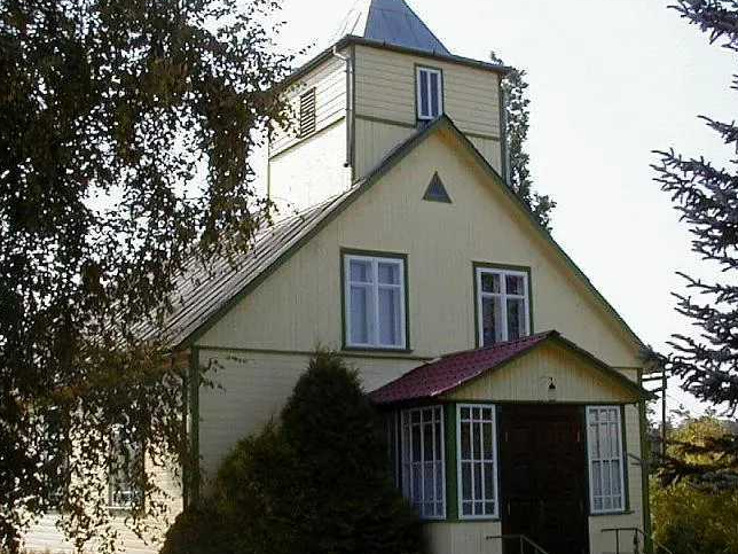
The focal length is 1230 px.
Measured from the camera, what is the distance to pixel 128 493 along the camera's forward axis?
19.5 m

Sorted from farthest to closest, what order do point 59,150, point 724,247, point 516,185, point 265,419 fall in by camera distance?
1. point 516,185
2. point 265,419
3. point 59,150
4. point 724,247

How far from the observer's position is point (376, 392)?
63.6ft

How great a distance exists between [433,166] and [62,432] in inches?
340

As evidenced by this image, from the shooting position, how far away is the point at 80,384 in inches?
621

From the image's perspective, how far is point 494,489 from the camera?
18.0 m

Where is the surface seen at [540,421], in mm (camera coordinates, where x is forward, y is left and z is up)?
(18882, -2627, -2216)

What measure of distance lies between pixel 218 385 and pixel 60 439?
10.9 feet

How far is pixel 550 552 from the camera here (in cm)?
1863

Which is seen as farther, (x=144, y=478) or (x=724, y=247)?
(x=144, y=478)

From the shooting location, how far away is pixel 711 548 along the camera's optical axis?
87.9ft

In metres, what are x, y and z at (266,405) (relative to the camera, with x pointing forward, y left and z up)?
(19.15, 1.60, -2.01)

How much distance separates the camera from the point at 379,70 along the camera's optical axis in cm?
2212

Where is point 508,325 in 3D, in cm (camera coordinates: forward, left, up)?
(2194, -248, -86)

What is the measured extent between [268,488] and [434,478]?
2463 millimetres

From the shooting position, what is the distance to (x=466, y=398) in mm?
17843

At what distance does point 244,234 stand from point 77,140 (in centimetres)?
252

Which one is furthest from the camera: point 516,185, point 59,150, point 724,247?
point 516,185

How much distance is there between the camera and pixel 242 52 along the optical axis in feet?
54.8

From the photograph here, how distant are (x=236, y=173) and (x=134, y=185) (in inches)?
54.1

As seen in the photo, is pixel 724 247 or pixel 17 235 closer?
pixel 724 247

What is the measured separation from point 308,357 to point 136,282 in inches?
160
